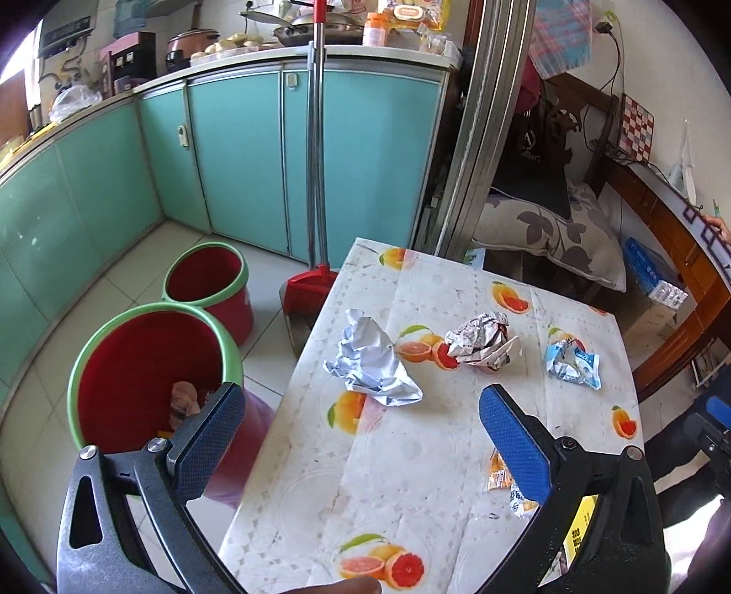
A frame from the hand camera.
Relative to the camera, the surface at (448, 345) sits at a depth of 0.338 metres.
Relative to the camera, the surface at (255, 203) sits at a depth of 0.917 metres.
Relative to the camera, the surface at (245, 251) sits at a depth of 1.095 metres.
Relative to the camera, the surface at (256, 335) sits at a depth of 0.848 metres.
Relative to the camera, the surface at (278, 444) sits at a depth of 0.242 metres.
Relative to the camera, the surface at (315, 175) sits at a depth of 0.584 metres.
